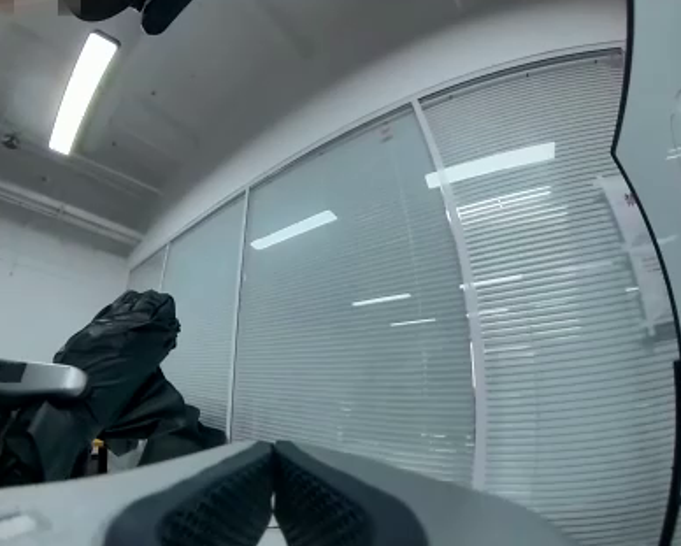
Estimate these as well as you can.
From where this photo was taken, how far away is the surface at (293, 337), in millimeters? 1108 mm
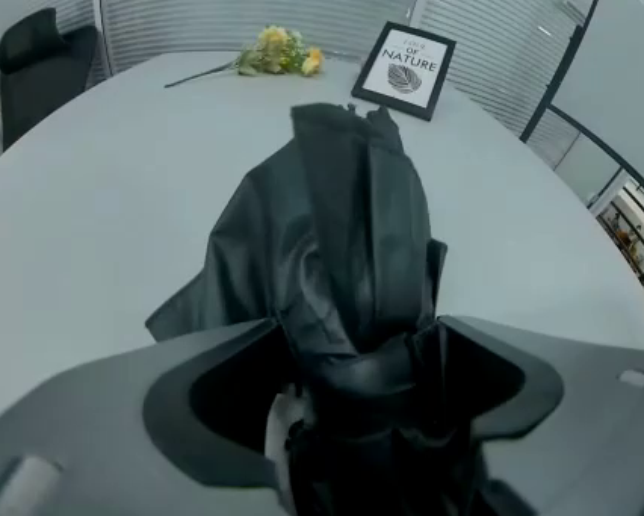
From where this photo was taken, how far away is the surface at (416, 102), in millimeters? 310 mm
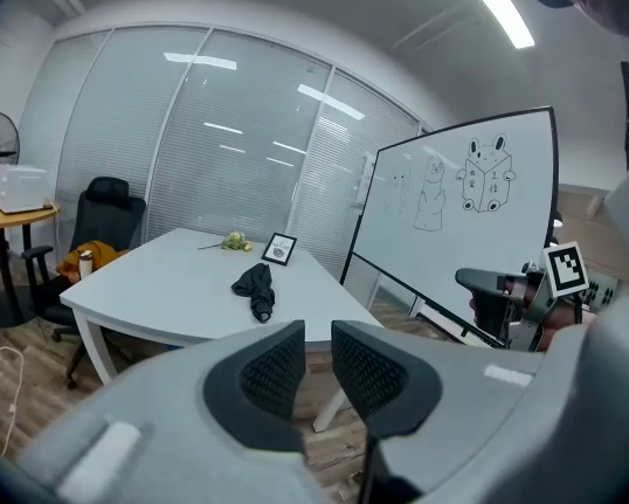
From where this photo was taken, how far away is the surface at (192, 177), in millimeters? 1026 mm
